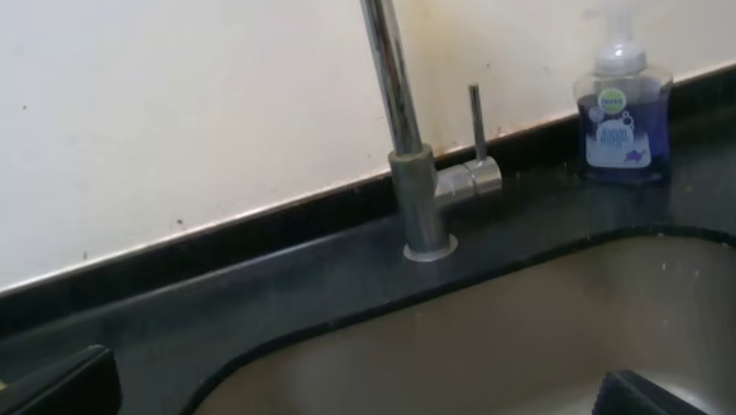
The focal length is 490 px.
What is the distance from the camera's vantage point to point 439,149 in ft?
1.675

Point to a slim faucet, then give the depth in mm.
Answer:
[397, 118], 386 mm

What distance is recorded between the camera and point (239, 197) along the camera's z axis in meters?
0.488

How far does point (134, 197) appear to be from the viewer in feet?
1.546

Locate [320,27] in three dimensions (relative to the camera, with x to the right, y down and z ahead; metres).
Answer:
(-0.043, -0.163, 0.446)

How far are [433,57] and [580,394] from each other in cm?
33.7

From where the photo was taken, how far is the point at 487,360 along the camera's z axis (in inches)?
16.14

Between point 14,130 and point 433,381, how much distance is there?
16.94 inches

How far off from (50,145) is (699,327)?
57.7cm

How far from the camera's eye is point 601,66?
451mm

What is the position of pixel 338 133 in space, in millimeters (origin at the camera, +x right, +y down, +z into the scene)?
(-29, -73, 482)

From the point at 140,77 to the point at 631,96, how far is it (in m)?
0.439

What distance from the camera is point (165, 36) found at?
0.428m

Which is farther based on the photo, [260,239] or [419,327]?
[260,239]

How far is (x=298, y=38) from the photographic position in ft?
1.465

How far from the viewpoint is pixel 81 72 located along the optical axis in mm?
427

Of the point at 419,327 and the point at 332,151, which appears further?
the point at 332,151
